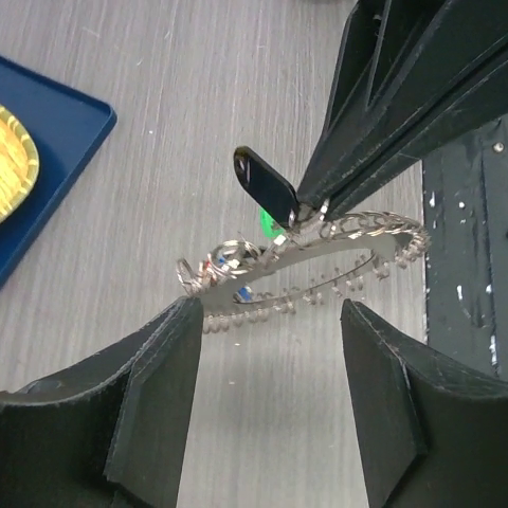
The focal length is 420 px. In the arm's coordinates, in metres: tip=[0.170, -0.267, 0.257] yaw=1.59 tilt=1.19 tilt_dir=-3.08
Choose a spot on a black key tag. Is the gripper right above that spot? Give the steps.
Black key tag: pixel (264, 184)
Going straight down, the gripper lands at: (298, 356)
Gap right in the picture: about -0.003 m
Gap up in the picture: about 0.052 m
Picture right, in the arm's axes = (cos(yaw), sin(yaw)) = (cos(1.59), sin(1.59)) = (-0.019, 1.000)
Picture up, in the arm's axes = (-sin(yaw), cos(yaw)) = (-1.000, -0.019)
Move = gap right * picture right + gap up * picture up = -0.003 * (-0.019, 1.000) + 0.052 * (-1.000, -0.019) = (-0.052, -0.004) m
Goal = tip + move = (0.170, -0.267) + (-0.052, -0.004) = (0.118, -0.271) m
Length of the move = sqrt((-0.052)^2 + (-0.004)^2) = 0.052 m
Lined up (within 0.02 m)? 0.052 >= 0.02, so no
